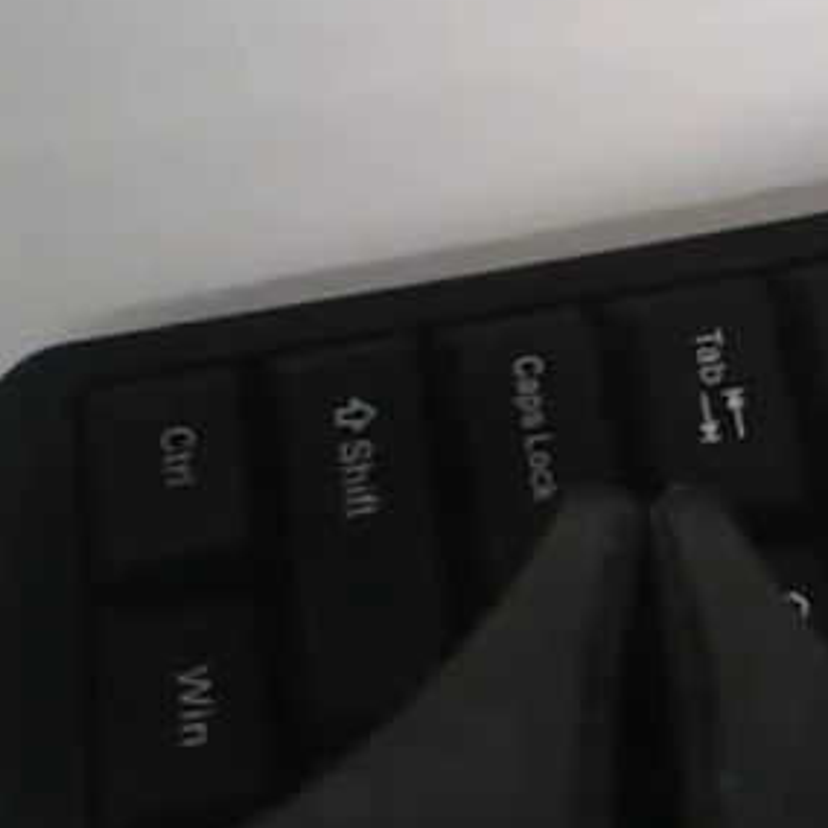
Please say which way the key located at (164, 441) must be moved horizontally for it to be centred in this photo. Answer: Right
Is the key located at (164, 441) thinner than 30mm across? Answer: Yes
